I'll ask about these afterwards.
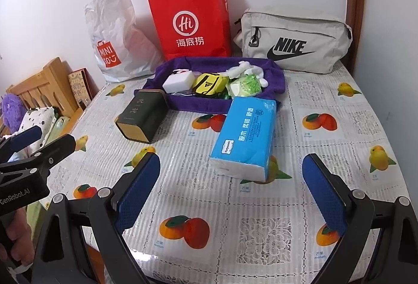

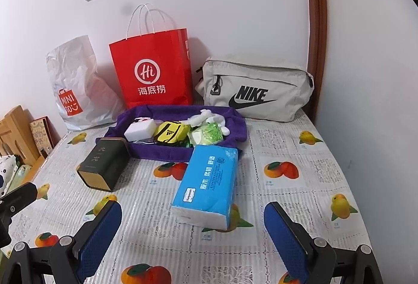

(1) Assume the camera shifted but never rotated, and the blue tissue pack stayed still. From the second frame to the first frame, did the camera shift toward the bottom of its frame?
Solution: Yes
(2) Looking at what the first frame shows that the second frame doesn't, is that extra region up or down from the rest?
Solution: Down
